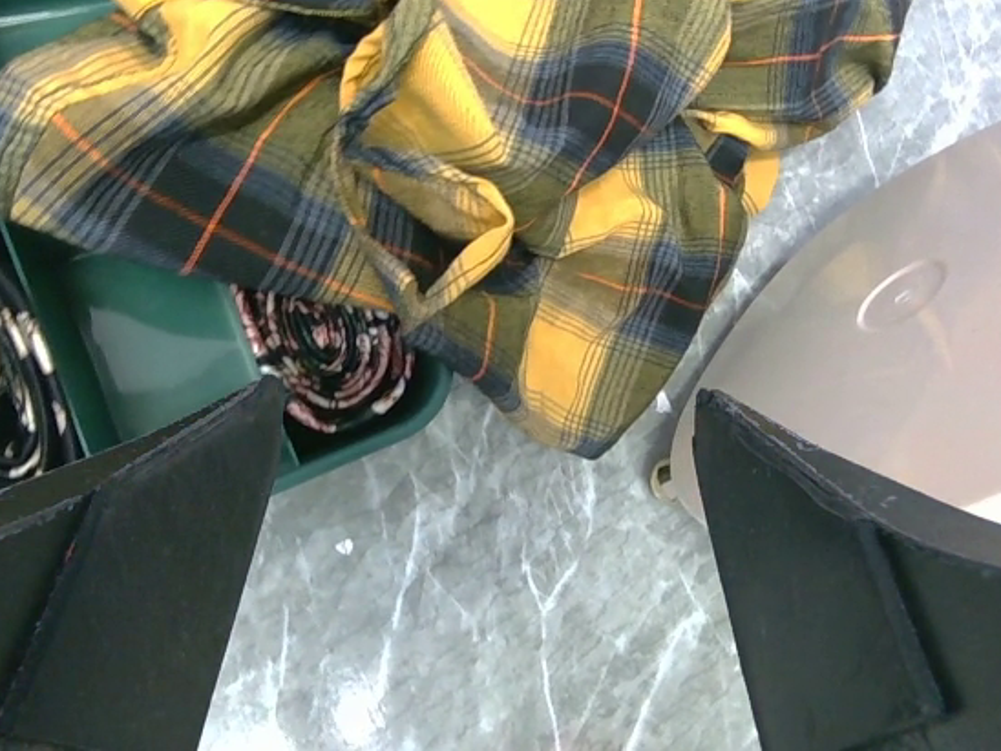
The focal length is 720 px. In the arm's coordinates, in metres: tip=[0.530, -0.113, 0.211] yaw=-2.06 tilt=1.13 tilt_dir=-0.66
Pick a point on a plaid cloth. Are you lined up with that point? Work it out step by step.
Plaid cloth: pixel (450, 112)
Where the gripper would land if lowered straight down: (397, 432)
Error right in the image ≈ 0.006 m
Error up in the image ≈ 0.099 m
Image right, in the arm's axes = (cos(yaw), sin(yaw)) = (cos(-2.06), sin(-2.06)) = (-0.470, -0.883)
Image up, in the arm's axes = (-sin(yaw), cos(yaw)) = (0.883, -0.470)
Move = error right × image right + error up × image up = 0.006 × (-0.470, -0.883) + 0.099 × (0.883, -0.470) = (0.085, -0.052) m
Target = tip + move = (0.530, -0.113) + (0.085, -0.052) = (0.615, -0.165) m
Length of the move = √(0.085² + (-0.052)²) = 0.100 m
Lined up (within 0.02 m)? 0.100 ≥ 0.02, so no
